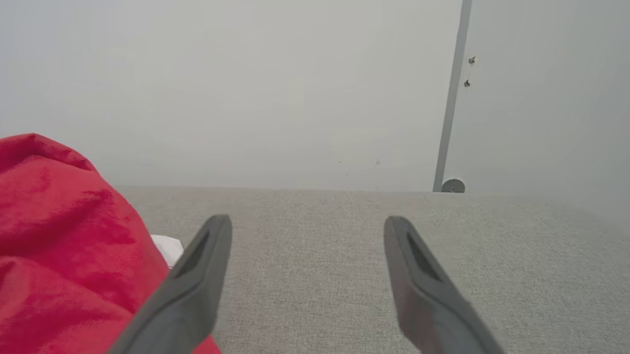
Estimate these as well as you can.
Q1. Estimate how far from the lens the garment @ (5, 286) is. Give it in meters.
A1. 0.199 m

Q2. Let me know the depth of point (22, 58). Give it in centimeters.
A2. 59.5 cm

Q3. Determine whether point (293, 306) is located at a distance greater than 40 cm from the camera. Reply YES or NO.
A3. NO

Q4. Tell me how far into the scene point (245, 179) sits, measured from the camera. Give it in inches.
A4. 27.1 in

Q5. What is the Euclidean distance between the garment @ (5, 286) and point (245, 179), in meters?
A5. 0.492 m

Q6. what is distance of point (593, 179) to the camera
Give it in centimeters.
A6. 74.3 cm

